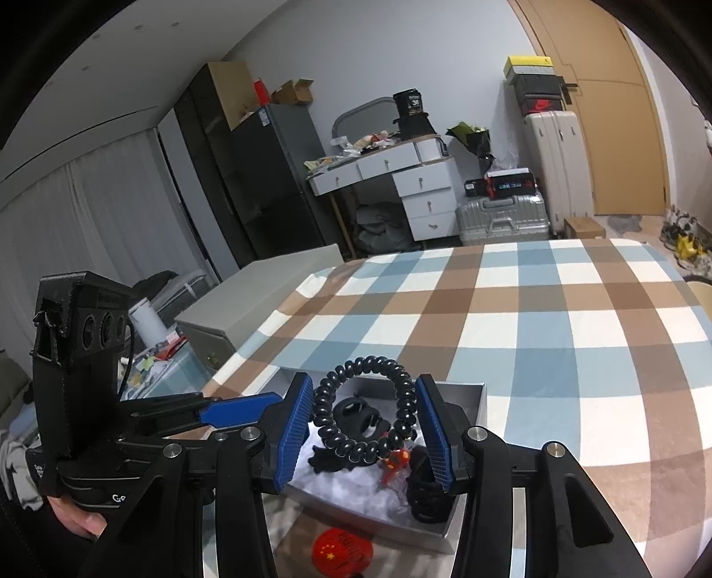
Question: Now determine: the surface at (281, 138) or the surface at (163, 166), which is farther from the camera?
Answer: surface at (163, 166)

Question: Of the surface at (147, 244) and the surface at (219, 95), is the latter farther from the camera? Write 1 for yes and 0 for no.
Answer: 0

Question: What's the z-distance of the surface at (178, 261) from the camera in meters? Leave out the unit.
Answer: 2.79

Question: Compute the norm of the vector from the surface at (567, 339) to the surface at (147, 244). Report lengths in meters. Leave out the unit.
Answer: 3.68

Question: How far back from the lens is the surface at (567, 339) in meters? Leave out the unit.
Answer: 0.22

